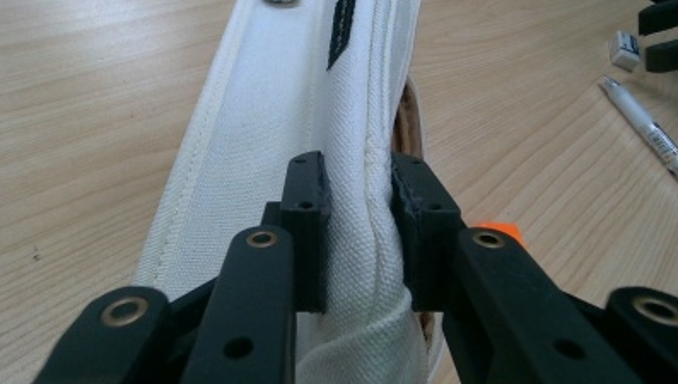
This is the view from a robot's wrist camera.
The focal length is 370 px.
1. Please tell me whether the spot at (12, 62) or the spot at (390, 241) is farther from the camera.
Probably the spot at (12, 62).
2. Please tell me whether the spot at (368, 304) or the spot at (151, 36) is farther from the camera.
Probably the spot at (151, 36).
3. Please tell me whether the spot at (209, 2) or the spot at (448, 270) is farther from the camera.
Probably the spot at (209, 2).
